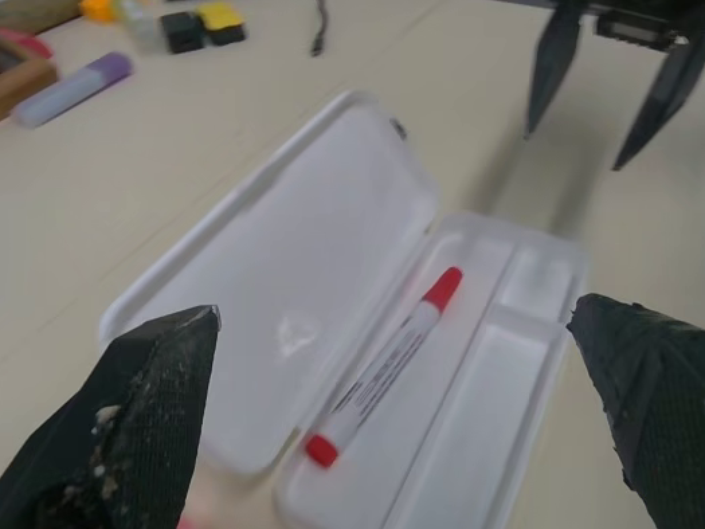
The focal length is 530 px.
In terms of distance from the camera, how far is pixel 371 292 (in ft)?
0.91

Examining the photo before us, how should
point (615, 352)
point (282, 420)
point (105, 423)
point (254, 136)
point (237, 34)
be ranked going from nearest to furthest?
point (105, 423) → point (615, 352) → point (282, 420) → point (254, 136) → point (237, 34)

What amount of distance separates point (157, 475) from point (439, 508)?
16.6 cm

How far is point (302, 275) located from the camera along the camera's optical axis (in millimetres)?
250

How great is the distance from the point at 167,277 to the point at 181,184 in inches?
7.64

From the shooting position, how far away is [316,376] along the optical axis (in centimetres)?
24.3

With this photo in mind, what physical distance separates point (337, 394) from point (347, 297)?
5.0 cm

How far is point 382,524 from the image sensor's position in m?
0.21

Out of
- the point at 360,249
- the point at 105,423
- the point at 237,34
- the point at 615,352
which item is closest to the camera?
the point at 105,423

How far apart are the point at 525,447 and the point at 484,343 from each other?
5.7 centimetres

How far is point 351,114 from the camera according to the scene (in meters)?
0.29

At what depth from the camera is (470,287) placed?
0.29 meters

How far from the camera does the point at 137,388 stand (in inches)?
2.64

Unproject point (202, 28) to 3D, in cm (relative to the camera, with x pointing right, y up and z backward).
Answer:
(-15.0, 23.6, -53.1)

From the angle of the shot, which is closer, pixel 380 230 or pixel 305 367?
pixel 305 367

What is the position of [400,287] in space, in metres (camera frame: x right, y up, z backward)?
(0.026, -0.013, -0.285)

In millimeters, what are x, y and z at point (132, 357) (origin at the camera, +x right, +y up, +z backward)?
(-31, -13, -73)

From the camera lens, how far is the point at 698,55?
226 mm

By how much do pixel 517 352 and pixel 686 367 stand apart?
197 millimetres

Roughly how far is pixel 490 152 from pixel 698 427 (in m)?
0.34

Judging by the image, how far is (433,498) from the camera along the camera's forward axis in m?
0.21

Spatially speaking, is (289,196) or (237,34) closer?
(289,196)
